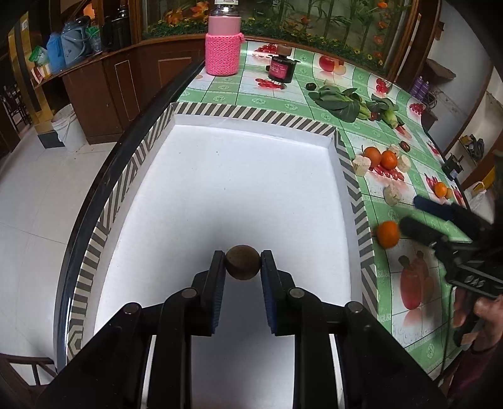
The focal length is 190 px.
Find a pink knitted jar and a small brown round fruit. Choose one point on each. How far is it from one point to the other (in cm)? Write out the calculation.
Pink knitted jar: pixel (222, 48), depth ≈ 29.6 cm
Small brown round fruit: pixel (241, 259), depth ≈ 11.0 cm
Gap in the image plane ≈ 35.2 cm
Depth gap = 29.6 − 11.0 = 18.6 cm
Total distance = √(gap in the image plane² + depth gap²) = √(35.2² + 18.6²) = 39.8 cm
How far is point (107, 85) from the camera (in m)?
0.836
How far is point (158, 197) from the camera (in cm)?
17.9
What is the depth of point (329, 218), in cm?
18.6
